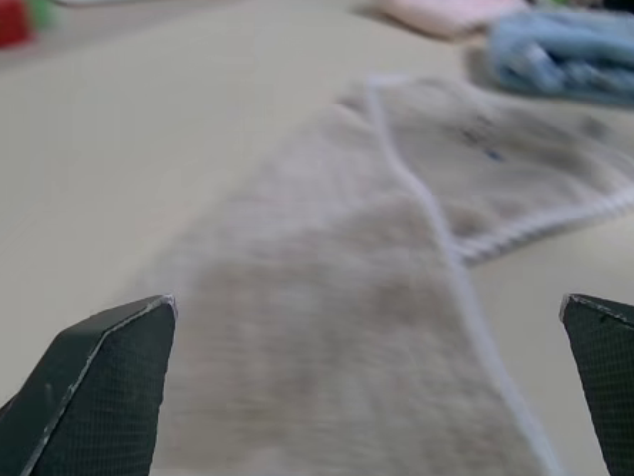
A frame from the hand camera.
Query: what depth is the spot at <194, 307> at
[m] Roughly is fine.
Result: 0.23
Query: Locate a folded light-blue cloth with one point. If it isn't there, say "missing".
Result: <590, 57>
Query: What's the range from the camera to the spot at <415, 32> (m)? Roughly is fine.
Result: 0.59
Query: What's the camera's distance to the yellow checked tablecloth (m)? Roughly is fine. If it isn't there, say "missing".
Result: missing
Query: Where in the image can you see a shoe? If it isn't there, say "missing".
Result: missing
